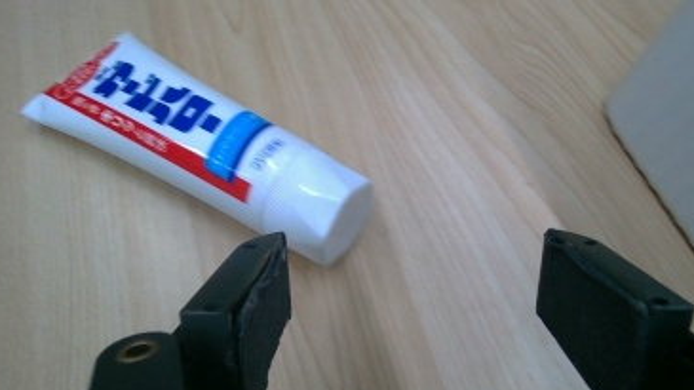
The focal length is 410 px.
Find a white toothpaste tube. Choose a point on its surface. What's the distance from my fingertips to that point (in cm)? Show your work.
Where the fingertips would meet: at (413, 259), depth: about 11.2 cm
White toothpaste tube: at (128, 103), depth: about 16.5 cm
Ahead = object depth - fingertip depth = 16.5 - 11.2 = 5.3 cm
Right of the fingertips: about -11.1 cm
Down from the fingertips: about -5.9 cm
Total distance = sqrt(ahead^2 + right^2 + down^2) = sqrt(5.3^2 + (-11.1)^2 + (-5.9)^2) = 13.6 cm
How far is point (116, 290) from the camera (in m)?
0.159
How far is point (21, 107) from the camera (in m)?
0.190
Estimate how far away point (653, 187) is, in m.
0.197
